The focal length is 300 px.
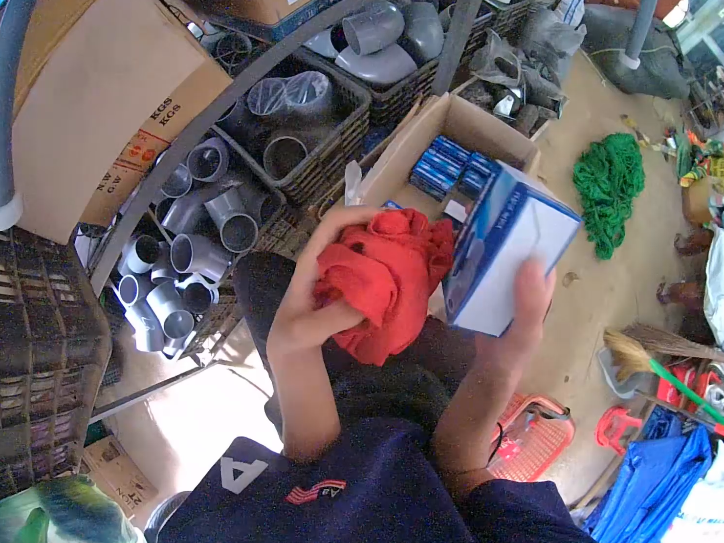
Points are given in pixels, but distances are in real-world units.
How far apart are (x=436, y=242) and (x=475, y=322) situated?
6.1cm

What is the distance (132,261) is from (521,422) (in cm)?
149.1

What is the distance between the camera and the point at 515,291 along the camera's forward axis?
0.160 meters

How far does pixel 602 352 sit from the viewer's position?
0.973m

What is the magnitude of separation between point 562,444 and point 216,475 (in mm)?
1119

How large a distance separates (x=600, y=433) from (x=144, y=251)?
1889 millimetres

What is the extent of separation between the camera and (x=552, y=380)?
100.7 centimetres

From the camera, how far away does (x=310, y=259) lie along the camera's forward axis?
207 mm

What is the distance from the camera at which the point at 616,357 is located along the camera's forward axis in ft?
3.125

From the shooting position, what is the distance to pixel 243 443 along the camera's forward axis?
0.313 meters

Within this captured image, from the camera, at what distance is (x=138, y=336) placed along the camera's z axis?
67.8cm

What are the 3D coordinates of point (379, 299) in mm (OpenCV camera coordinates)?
(10, 17, 180)

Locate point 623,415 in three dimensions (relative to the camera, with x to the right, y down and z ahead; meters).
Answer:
(1.222, 0.676, 0.886)

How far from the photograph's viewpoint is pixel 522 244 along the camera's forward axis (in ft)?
0.483

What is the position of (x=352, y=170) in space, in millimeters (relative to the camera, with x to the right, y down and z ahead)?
(-26, -253, 730)

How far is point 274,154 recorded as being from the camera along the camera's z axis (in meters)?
0.730

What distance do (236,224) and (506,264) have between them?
0.681 meters
